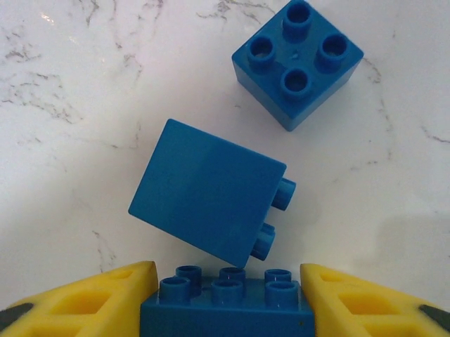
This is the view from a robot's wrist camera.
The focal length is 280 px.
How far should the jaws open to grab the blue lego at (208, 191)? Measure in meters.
Approximately 0.038 m.

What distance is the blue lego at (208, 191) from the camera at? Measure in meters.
Approximately 0.079 m.

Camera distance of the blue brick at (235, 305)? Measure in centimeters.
Approximately 7.7 cm.

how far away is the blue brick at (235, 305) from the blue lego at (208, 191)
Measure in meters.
Approximately 0.033 m.

